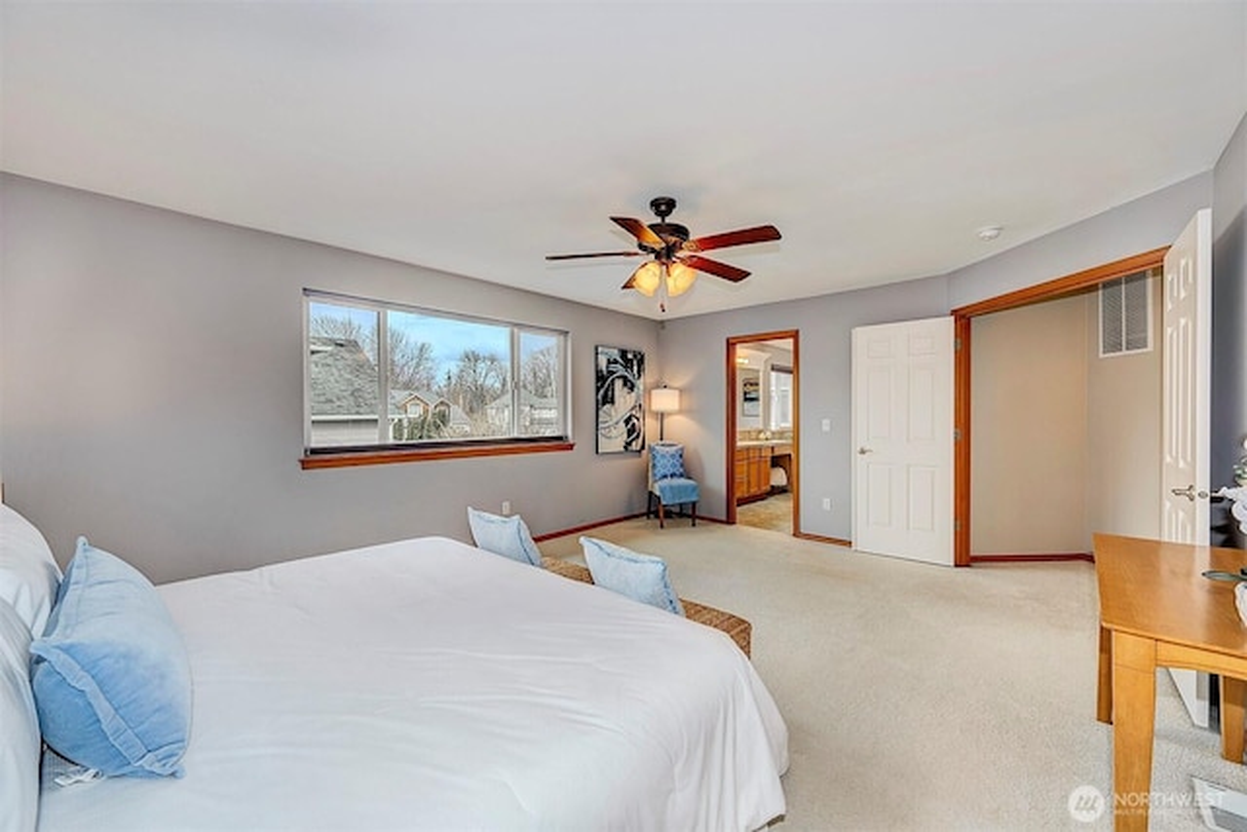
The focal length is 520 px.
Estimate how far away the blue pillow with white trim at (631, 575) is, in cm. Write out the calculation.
Opposite edges: (580, 537), (684, 615)
Actual size ≈ 48.4 cm
Size in the image = √((684 - 580)² + (615 - 537)²) = 130 px
Depth = focal length · actual size / size in the image = 520 · 48.4 / 130 = 193.6 cm
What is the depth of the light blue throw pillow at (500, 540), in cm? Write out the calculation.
Opposite edges: (467, 509), (541, 565)
Actual size ≈ 43.5 cm
Size in the image = √((541 - 467)² + (565 - 509)²) = 93 px
Depth = focal length · actual size / size in the image = 520 · 43.5 / 93 = 243.2 cm
